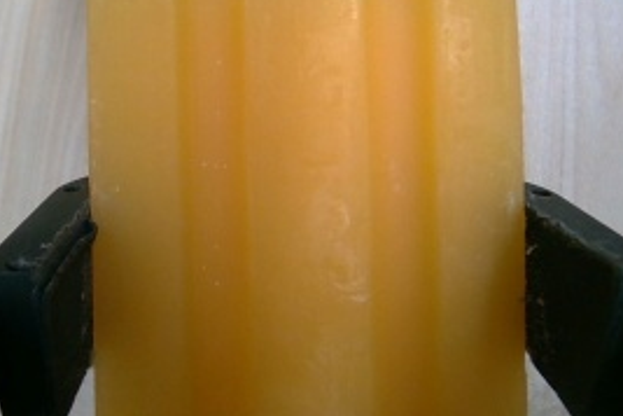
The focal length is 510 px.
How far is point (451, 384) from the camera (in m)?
0.078
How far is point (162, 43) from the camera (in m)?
0.077
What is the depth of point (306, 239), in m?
0.075
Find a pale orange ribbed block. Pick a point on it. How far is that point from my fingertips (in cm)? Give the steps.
Where the fingertips would meet: pixel (297, 206), depth ~ 11.4 cm
Pale orange ribbed block: pixel (306, 99), depth ~ 7.4 cm
Forward = object depth - fingertip depth = 7.4 - 11.4 = -4.0 cm
Right of the fingertips ~ -0.2 cm
Down from the fingertips ~ -1.8 cm
Straight-line distance = sqrt(forward**2 + right**2 + down**2) = sqrt((-4.0)**2 + (-0.2)**2 + (-1.8)**2) = 4.4 cm
